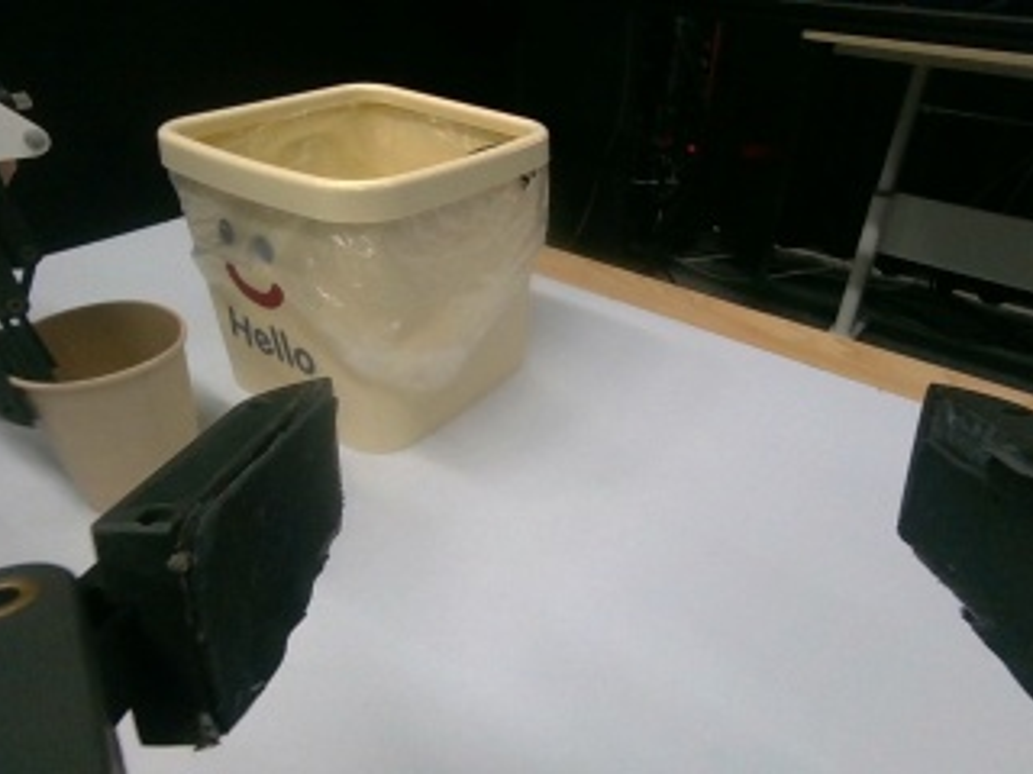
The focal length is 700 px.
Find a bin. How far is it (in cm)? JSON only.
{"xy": [385, 291], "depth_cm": 32.1}
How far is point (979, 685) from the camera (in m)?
0.273
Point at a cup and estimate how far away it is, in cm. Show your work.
Pixel: (117, 395)
Edges: (46, 430), (182, 349)
Size in pixels = sqrt((182 - 46)^2 + (430 - 349)^2) = 158 px
Real size: about 6.3 cm
Distance from the camera = focal length * real size / size in pixels = 700 * 6.3 / 158 = 27.9 cm
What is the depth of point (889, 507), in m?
0.358
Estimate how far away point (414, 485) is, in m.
0.357
